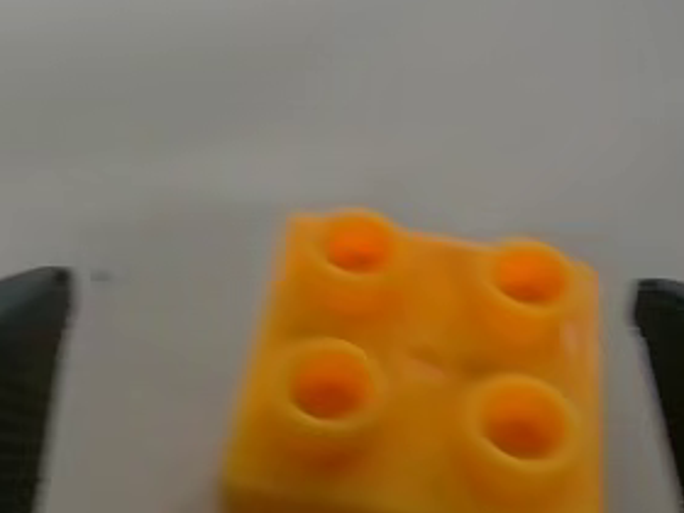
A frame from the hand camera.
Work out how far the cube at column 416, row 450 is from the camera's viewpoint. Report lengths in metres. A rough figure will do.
The cube at column 416, row 450 sits about 0.09 m away.
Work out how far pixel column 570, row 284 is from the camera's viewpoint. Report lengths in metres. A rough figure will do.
Pixel column 570, row 284 sits about 0.10 m away.
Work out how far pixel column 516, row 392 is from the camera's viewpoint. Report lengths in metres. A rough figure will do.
Pixel column 516, row 392 sits about 0.09 m away.
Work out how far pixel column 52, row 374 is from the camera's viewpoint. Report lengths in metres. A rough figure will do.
Pixel column 52, row 374 sits about 0.10 m away.
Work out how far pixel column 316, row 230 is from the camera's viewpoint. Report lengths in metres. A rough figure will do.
Pixel column 316, row 230 sits about 0.10 m away.
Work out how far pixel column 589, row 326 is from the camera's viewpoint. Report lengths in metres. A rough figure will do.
Pixel column 589, row 326 sits about 0.10 m away.
